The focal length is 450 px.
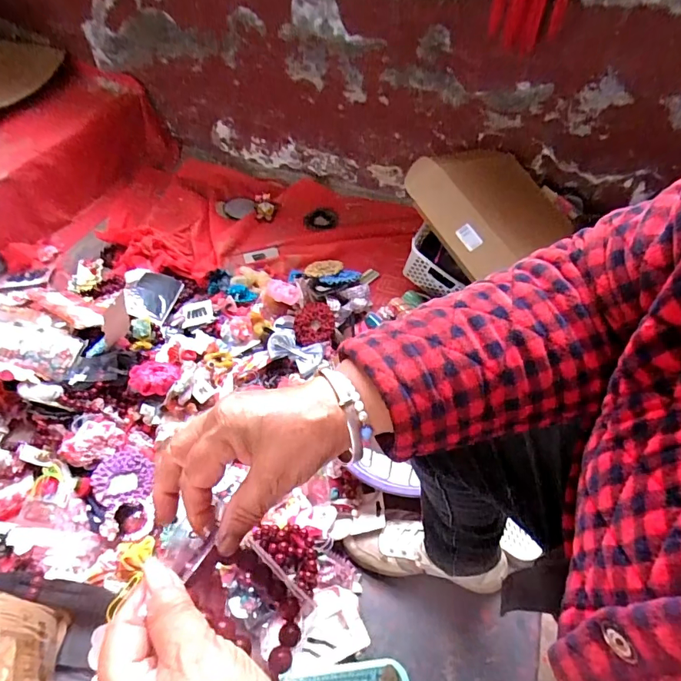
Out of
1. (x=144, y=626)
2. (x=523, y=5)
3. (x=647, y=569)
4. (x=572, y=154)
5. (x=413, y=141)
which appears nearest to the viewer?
(x=647, y=569)

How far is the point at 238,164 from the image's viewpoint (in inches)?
61.28

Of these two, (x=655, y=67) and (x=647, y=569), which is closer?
(x=647, y=569)

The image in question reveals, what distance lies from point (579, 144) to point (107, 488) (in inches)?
47.26

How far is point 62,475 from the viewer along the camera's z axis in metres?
0.779

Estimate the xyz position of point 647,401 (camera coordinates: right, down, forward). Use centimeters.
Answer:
(15.8, 3.1, 23.3)

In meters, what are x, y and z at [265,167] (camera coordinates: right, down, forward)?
(-0.251, -0.579, 1.515)

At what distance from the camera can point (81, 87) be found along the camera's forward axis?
1583 mm

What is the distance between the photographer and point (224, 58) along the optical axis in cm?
135.9

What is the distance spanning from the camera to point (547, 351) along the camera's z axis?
0.953 ft

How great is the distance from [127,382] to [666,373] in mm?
846

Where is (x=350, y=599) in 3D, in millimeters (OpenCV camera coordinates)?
(15, 368, 643)

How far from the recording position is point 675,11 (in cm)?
79.5

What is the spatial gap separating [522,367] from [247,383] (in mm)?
684

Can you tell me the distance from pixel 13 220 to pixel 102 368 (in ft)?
2.122

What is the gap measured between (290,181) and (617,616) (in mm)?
1482

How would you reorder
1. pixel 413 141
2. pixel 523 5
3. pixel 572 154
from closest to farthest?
pixel 523 5 < pixel 572 154 < pixel 413 141

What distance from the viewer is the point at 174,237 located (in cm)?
122.5

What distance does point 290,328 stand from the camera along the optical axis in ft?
3.284

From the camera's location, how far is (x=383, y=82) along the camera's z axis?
113.3 cm

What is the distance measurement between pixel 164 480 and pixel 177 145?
5.253 feet

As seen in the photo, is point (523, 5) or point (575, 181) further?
point (575, 181)

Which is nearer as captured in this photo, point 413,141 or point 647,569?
point 647,569
